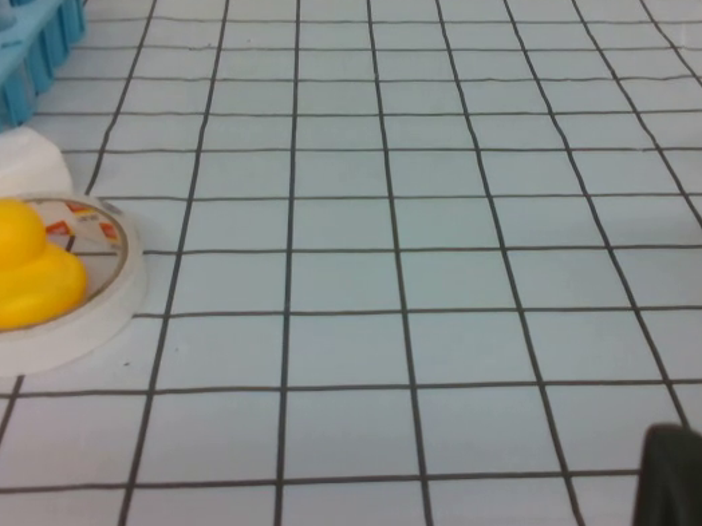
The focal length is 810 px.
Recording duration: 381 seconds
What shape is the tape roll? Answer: Round, like a ring
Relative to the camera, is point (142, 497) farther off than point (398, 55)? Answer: No
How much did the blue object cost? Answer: Can't tell from the photo
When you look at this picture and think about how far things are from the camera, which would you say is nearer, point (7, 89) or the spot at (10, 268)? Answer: spot at (10, 268)
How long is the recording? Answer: The recording is 381 seconds long.
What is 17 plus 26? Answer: 43
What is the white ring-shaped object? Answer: A roll of tape
